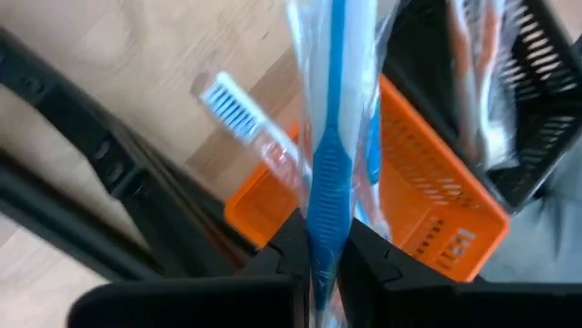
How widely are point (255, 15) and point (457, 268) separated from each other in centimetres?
21.5

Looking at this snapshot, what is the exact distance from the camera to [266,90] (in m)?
0.204

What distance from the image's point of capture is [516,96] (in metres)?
0.239

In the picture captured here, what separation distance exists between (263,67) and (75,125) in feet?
0.377

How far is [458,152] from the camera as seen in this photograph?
181mm

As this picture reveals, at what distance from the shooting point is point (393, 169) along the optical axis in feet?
0.748

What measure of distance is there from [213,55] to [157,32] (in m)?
0.036

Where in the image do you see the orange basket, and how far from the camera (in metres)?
[427,190], 0.225 metres

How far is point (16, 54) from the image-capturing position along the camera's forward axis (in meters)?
0.154

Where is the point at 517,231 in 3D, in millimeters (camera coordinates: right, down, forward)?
(405, 117, 526)

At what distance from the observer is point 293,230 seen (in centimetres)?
8.6

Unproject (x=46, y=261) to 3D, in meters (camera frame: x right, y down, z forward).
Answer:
(-0.150, 0.058, 0.178)

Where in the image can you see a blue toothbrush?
(329, 137)

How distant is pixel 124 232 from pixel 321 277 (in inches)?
6.37

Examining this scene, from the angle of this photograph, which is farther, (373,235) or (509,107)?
(509,107)

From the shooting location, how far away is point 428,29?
227mm

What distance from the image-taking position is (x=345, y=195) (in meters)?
0.070

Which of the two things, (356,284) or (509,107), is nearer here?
(356,284)

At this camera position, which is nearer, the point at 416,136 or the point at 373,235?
the point at 373,235
